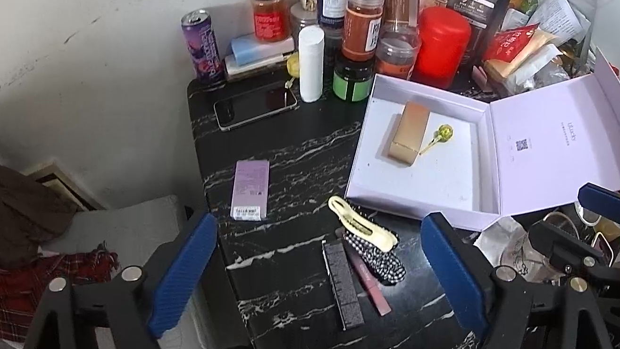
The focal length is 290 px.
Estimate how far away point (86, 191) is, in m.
0.650
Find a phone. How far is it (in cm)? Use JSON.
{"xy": [242, 109], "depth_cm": 50.0}
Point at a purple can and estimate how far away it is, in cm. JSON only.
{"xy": [195, 23], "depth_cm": 44.0}
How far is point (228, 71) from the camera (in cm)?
53.3
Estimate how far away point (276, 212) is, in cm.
39.1
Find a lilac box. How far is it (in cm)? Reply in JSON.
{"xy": [520, 153], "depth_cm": 35.2}
